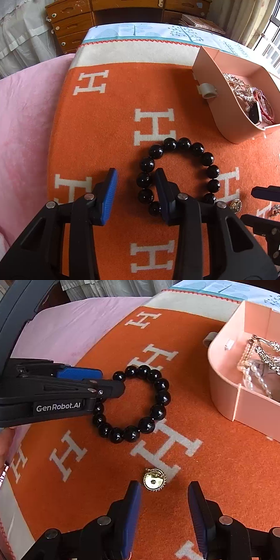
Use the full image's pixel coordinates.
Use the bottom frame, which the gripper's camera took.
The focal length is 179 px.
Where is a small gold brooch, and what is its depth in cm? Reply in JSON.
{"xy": [153, 480], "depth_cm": 14.2}
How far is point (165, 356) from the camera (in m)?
0.193
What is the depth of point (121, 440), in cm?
16.3
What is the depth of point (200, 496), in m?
0.097
